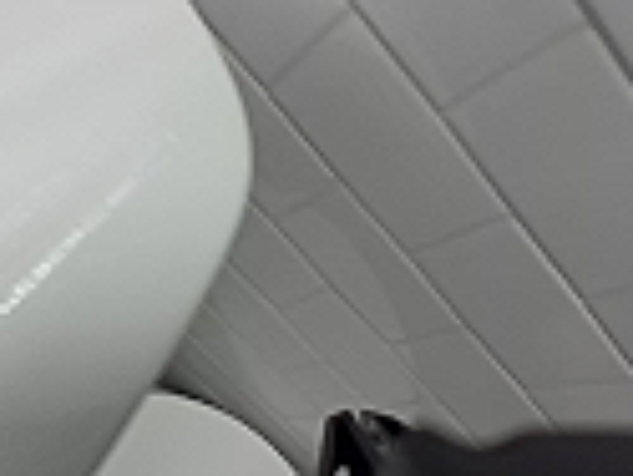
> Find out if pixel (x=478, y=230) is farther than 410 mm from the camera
nope
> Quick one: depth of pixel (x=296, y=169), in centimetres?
Its depth is about 31.3 cm.
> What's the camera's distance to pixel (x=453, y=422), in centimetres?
Around 42.5 cm.
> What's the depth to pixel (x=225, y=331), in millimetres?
I'd say 488 mm.
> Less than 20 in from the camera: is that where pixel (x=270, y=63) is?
yep
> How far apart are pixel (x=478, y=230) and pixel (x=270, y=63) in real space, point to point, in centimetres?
Straight line: 16.1 cm.
